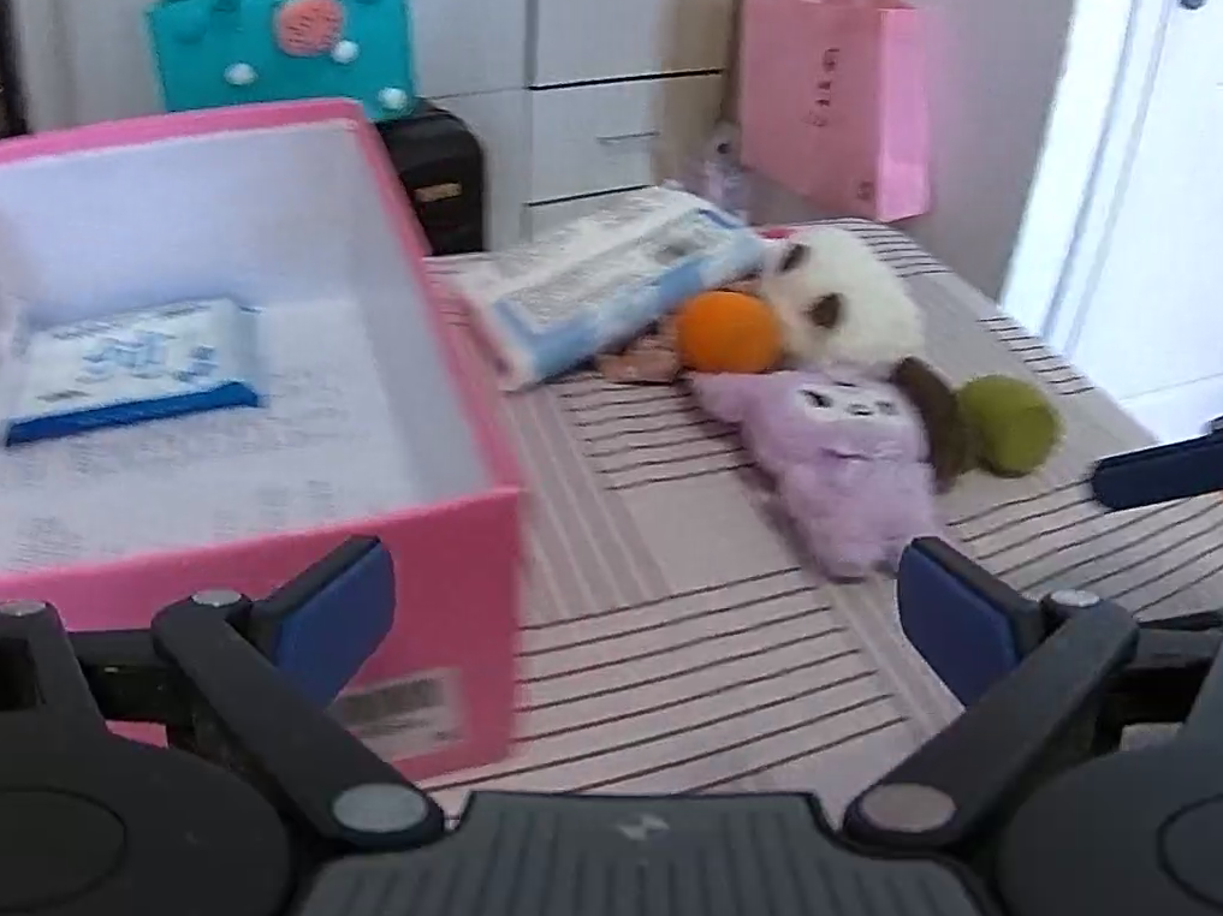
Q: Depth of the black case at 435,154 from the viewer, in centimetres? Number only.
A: 102.7
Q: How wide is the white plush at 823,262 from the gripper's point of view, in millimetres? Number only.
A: 58
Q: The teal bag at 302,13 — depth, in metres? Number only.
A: 0.870
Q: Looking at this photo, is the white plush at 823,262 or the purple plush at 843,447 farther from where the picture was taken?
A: white plush
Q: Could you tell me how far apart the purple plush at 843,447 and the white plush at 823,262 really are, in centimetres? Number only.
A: 9.6
